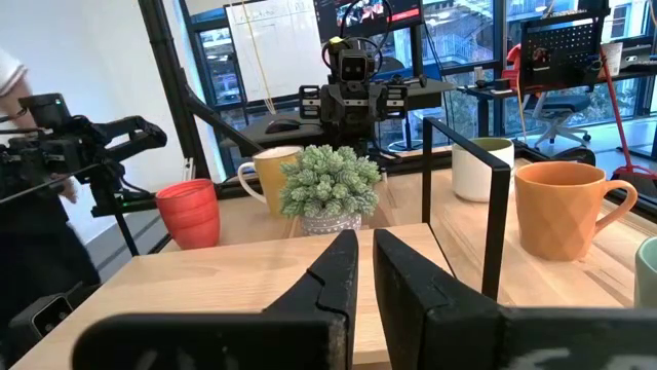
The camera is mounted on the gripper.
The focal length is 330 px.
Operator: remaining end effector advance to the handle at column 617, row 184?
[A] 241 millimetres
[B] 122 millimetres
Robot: A
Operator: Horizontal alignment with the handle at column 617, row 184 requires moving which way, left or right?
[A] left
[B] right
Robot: B
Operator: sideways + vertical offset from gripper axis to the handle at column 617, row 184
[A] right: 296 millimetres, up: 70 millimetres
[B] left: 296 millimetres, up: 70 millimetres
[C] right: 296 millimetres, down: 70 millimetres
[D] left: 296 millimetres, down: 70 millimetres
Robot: C
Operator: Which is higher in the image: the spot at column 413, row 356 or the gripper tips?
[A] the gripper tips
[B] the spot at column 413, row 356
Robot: A
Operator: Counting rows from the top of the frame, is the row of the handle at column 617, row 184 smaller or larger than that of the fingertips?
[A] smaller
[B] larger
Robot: A
